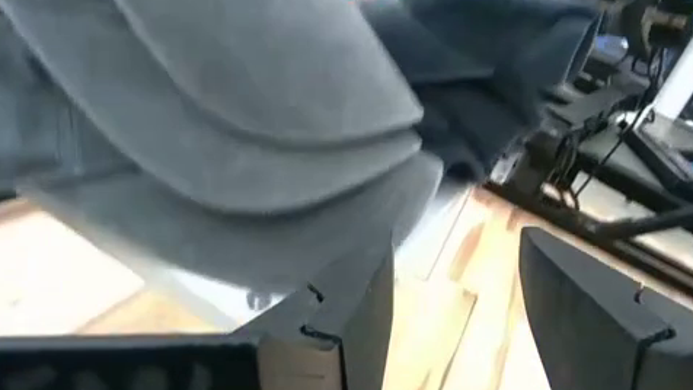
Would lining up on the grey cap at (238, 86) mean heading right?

No.

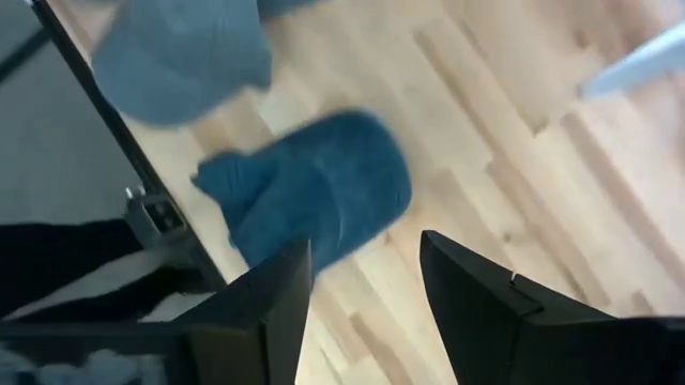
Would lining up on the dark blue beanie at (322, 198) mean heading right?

No.

